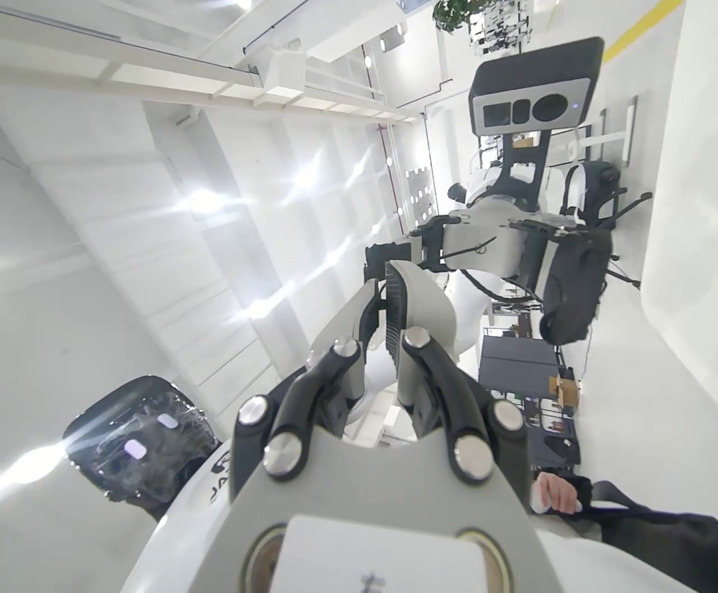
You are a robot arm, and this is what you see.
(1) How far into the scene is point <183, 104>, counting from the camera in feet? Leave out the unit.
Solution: 13.2
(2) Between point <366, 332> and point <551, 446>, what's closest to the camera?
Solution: point <366, 332>
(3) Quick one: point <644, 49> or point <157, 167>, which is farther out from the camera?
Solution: point <157, 167>
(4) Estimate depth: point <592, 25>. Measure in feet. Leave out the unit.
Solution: 8.3
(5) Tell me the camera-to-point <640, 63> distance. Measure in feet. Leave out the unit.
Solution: 5.9
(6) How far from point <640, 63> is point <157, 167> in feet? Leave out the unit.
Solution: 17.9
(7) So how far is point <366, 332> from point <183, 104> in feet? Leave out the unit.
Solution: 19.0
